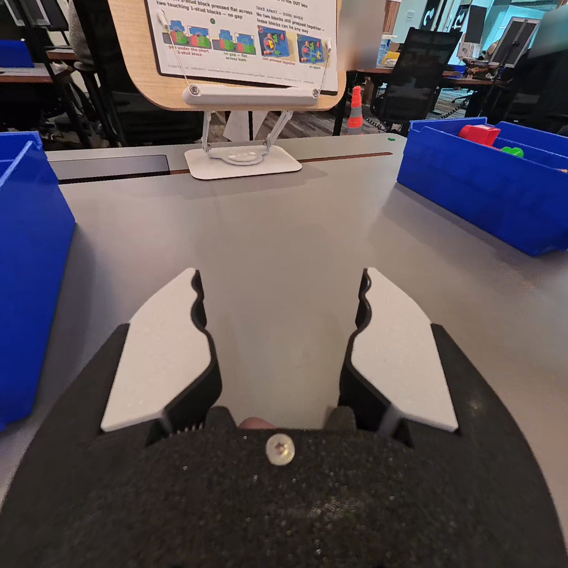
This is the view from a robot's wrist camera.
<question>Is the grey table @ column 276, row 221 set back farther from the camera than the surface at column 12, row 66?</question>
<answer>No.</answer>
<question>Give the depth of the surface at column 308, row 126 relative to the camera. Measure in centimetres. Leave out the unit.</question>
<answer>364.6</answer>
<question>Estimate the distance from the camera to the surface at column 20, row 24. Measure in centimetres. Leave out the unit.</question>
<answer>123.7</answer>
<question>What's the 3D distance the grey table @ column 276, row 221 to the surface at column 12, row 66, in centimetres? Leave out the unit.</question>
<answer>261.8</answer>
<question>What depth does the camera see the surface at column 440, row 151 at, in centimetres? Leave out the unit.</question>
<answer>38.4</answer>
